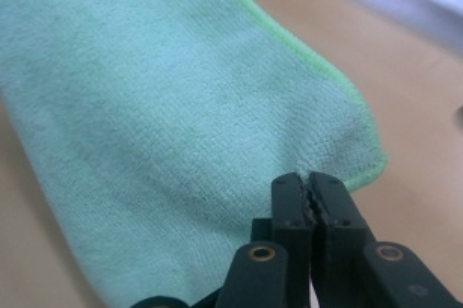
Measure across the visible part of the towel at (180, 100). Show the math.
Physical span ~ 15.6 cm
Opposite edges: (35, 170), (302, 43)
Apparent span = sqrt((302 - 35)**2 + (170 - 43)**2) = 296 px
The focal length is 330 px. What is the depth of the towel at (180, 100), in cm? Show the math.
Distance from the camera = focal length * physical span / apparent span = 330 * 15.6 / 296 = 17.4 cm
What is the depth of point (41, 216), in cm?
24.5
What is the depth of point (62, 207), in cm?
17.6
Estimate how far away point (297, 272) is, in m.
0.080
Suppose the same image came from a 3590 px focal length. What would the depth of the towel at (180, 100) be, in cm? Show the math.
Distance from the camera = focal length * physical span / apparent span = 3590 * 15.6 / 296 = 189.2 cm
